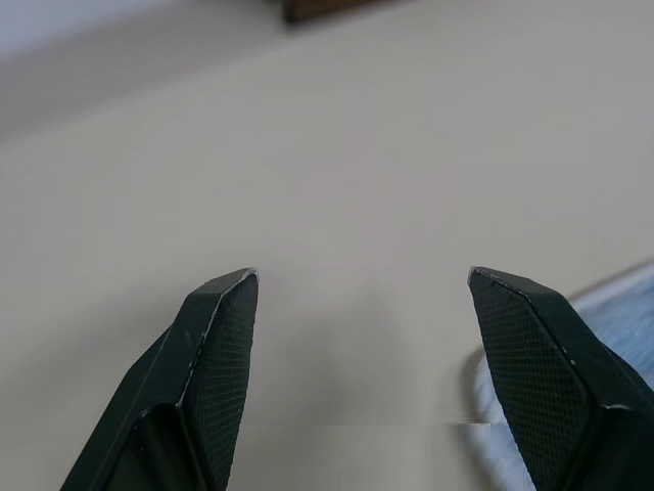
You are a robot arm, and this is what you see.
pixel (550,295) distance from viewpoint	7.6 cm
lens-to-pixel (444,373) distance	13.6 cm
d(pixel (559,419), pixel (562,353))	1.1 cm
pixel (562,353) range from camera	6.3 cm
straight-line distance pixel (444,373) to pixel (532,460)	6.4 cm
pixel (515,348) observed depth	7.8 cm
pixel (559,419) depth	6.4 cm
